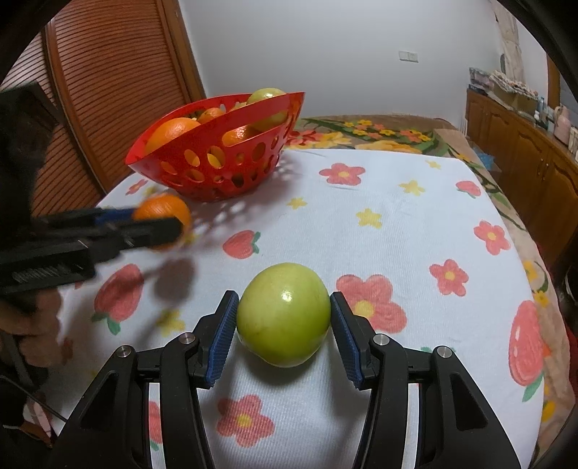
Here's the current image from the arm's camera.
flowered tablecloth pixel = [379, 231]
closest between the spot at [467, 193] and the spot at [277, 388] = the spot at [277, 388]
green apple pixel = [284, 318]
the spot at [238, 149]/the spot at [393, 88] closer to camera = the spot at [238, 149]
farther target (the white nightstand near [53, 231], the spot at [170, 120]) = not in this picture
